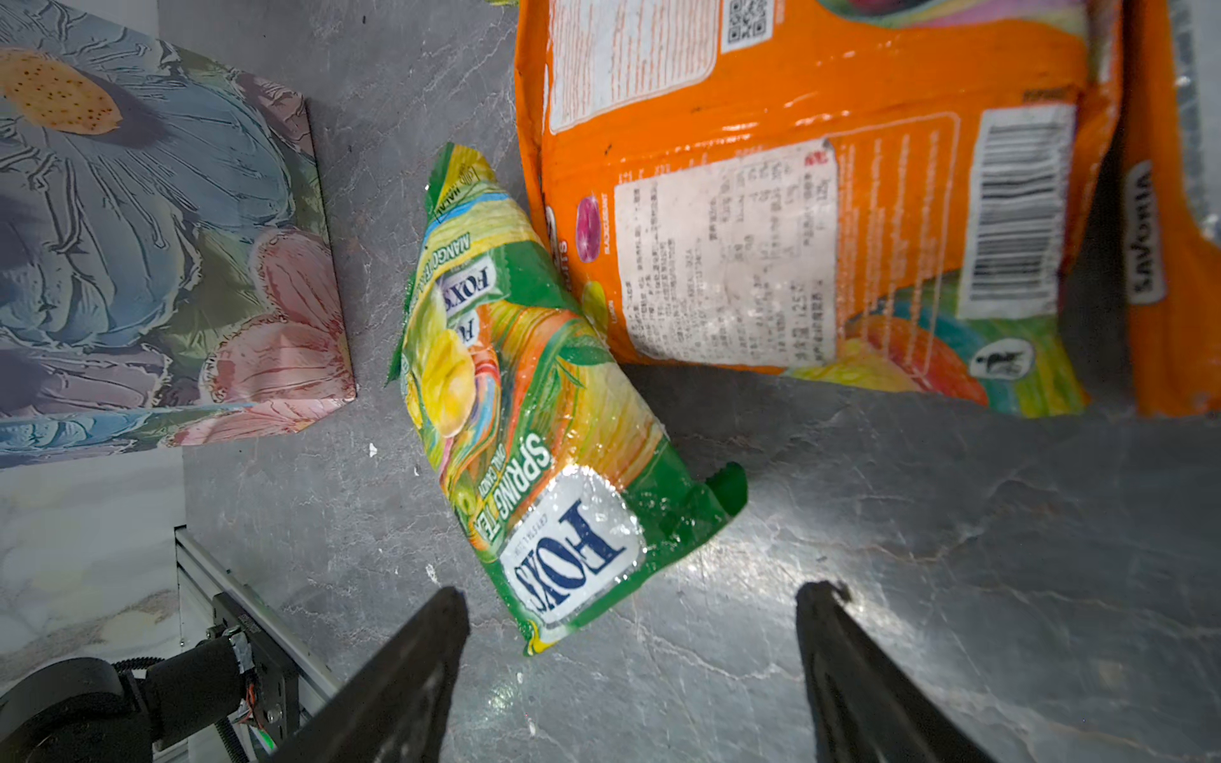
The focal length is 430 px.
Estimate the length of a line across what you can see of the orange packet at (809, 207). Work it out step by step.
Real size: about 14.2 cm
Endpoints: (530, 207), (1087, 207)
Size in pixels = 1087 - 530 = 557 px
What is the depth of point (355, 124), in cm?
26.7
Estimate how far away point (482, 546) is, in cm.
18.0
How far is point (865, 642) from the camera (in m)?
0.071
